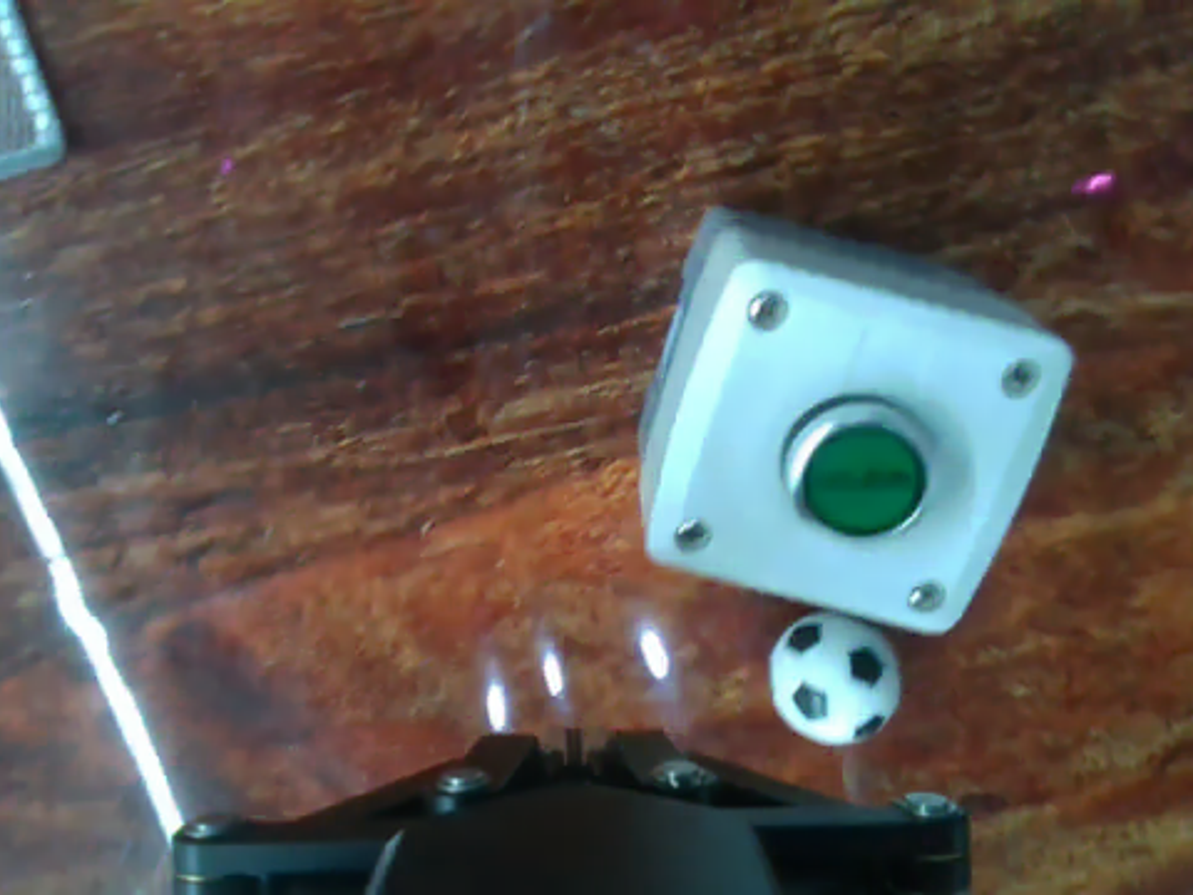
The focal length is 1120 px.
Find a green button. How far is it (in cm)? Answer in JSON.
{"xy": [863, 488], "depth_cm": 22.1}
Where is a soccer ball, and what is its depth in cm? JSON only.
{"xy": [836, 667], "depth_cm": 29.8}
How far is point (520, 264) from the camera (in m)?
0.292
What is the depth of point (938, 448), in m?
0.229
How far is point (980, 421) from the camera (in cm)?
22.7
